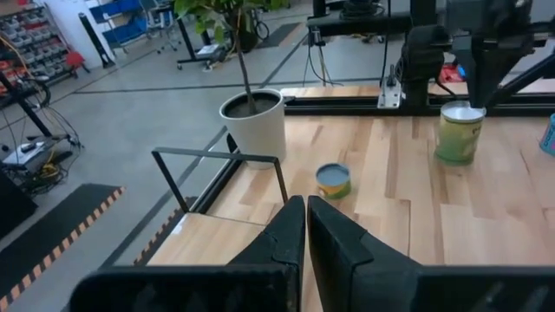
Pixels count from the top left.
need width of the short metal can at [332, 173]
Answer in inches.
2.3 inches

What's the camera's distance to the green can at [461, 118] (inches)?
18.5 inches

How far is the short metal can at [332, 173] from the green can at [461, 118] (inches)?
9.3 inches

